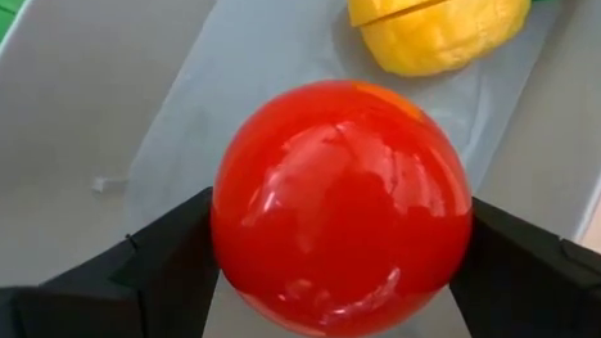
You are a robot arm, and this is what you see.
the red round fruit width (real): 5.2 cm
